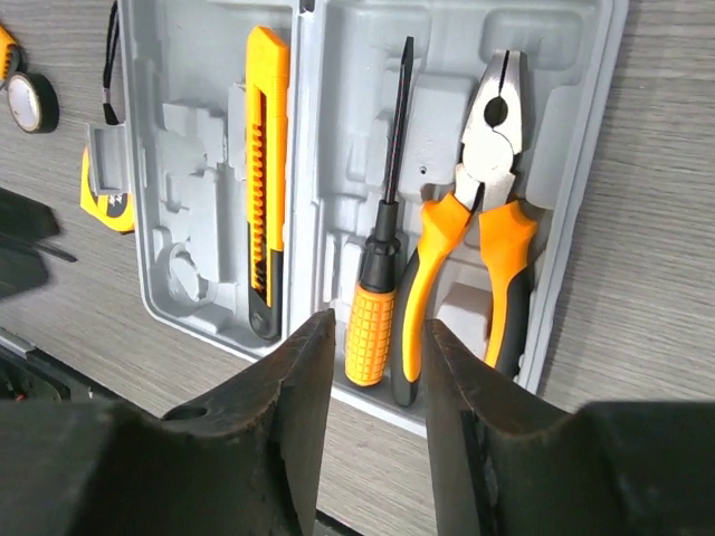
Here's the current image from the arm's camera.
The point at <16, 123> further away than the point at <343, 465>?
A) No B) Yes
B
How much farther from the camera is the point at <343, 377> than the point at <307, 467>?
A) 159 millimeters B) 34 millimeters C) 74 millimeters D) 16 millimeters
A
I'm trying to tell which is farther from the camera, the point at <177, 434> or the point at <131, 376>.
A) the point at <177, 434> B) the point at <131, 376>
B
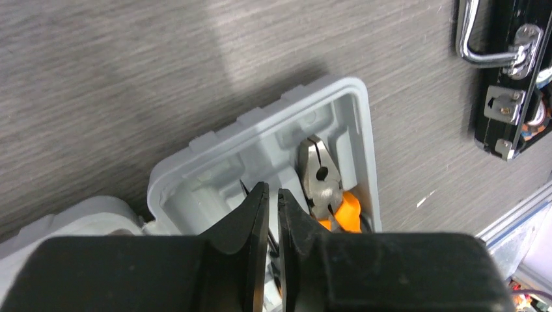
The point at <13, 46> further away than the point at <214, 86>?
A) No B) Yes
A
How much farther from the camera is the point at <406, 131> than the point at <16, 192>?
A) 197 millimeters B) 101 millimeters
B
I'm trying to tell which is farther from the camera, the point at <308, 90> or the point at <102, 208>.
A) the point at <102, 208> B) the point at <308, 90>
B
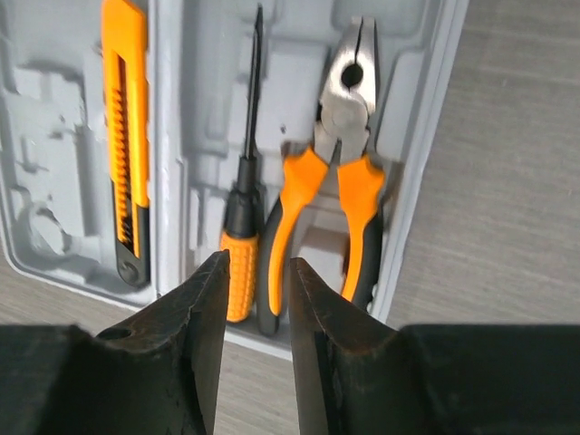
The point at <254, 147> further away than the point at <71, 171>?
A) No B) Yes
A
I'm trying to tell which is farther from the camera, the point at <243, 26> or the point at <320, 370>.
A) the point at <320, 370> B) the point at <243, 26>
B
